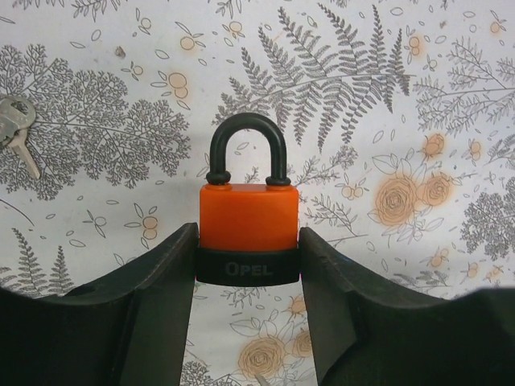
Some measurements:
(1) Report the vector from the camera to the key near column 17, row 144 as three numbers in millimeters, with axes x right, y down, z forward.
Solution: (-139, -31, 185)
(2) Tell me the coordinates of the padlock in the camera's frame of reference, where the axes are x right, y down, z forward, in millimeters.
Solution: (-1, 10, 129)
